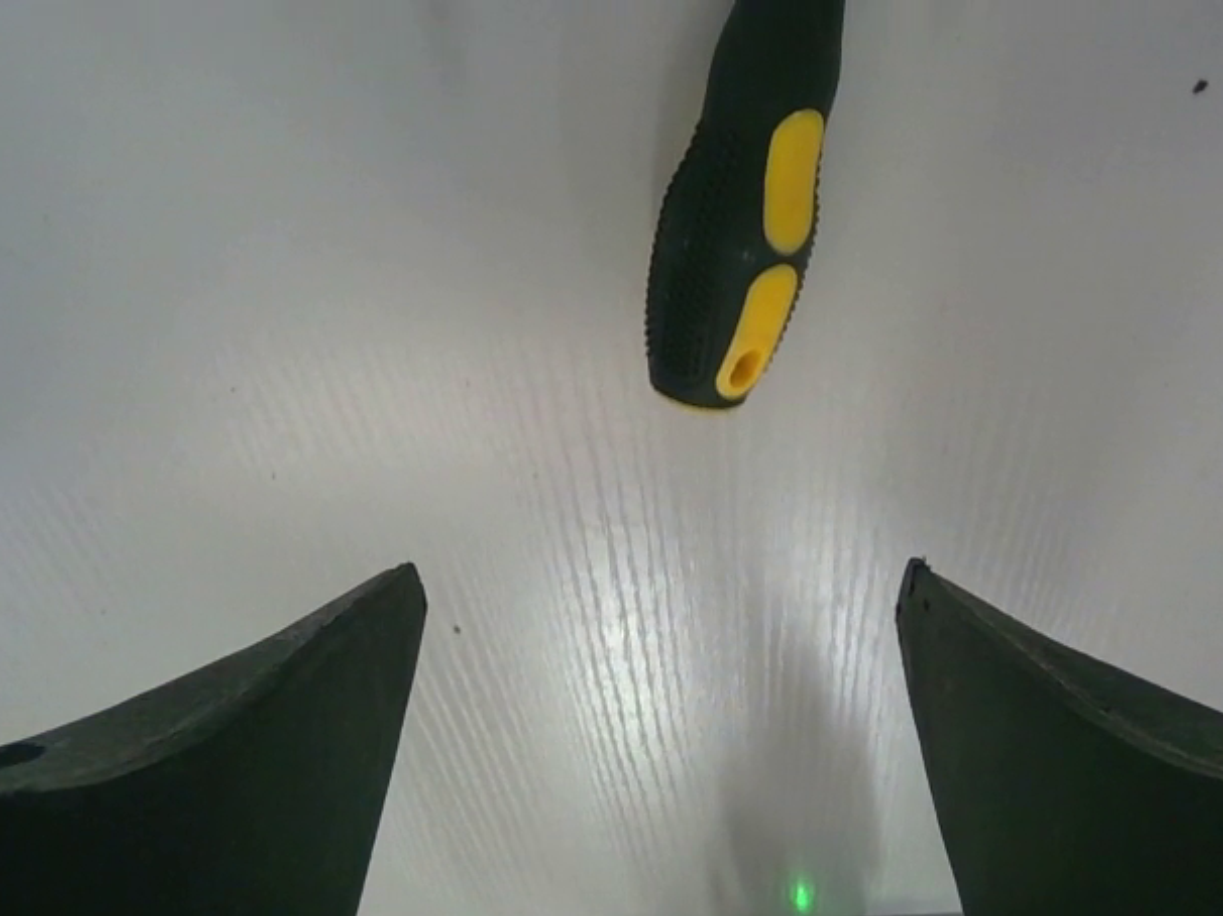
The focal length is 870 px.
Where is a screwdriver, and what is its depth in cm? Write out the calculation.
Pixel: (727, 222)
Endpoints: (668, 183), (819, 213)
Apparent size = sqrt((819 - 668)^2 + (213 - 183)^2) = 154 px
Real size ≈ 2.8 cm
Distance = focal length * real size / apparent size = 870 * 2.8 / 154 = 15.8 cm
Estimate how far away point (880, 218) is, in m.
0.179
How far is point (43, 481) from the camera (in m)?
0.219
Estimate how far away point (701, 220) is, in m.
0.154
